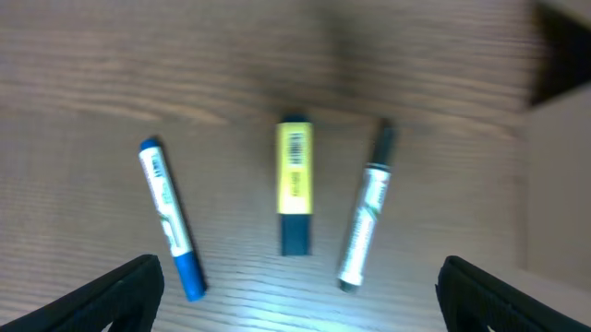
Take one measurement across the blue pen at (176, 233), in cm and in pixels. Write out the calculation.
Real span ≈ 14.0 cm
Endpoints: (146, 139), (198, 299)
Span in pixels = √((198 − 146)² + (299 − 139)²) = 168 px
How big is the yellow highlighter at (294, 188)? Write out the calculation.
Real span ≈ 11.8 cm
Endpoints: (294, 115), (294, 254)
Span in pixels = 254 − 115 = 139 px
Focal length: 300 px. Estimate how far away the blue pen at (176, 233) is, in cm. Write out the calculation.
Distance = focal length × real span / span in pixels = 300 × 14.0 / 168 = 25.0 cm
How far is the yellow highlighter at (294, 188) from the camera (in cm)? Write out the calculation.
Distance = focal length × real span / span in pixels = 300 × 11.8 / 139 = 25.5 cm
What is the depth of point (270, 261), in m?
0.253
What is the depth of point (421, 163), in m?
0.256
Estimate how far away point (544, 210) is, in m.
0.223
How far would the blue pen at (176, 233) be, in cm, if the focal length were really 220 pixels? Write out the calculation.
Distance = focal length × real span / span in pixels = 220 × 14.0 / 168 = 18.3 cm
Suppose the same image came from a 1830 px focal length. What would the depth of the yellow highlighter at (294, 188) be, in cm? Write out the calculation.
Distance = focal length × real span / span in pixels = 1830 × 11.8 / 139 = 155.4 cm
